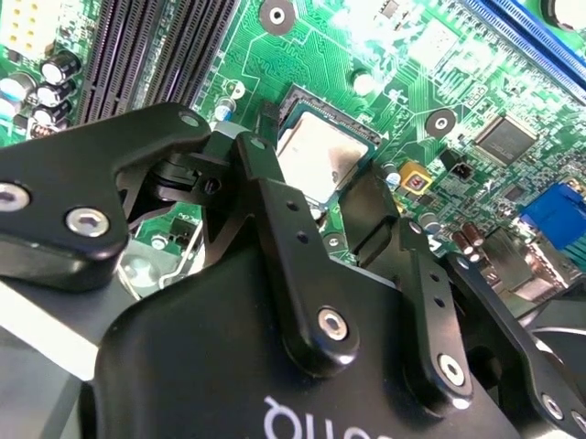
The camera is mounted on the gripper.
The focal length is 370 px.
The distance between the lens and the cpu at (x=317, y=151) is 14.5 cm.
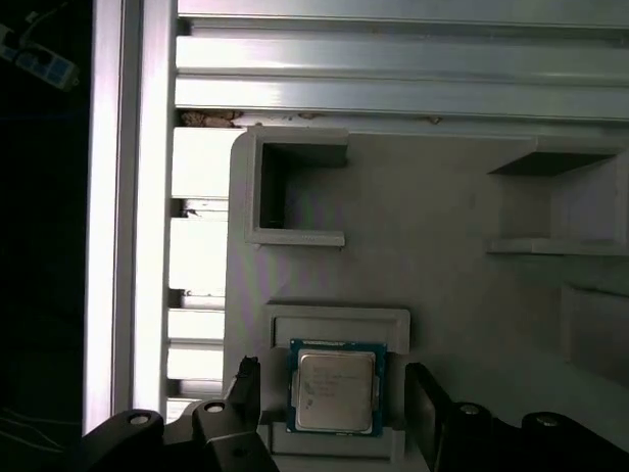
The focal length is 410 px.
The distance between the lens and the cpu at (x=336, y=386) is 15.5 cm.
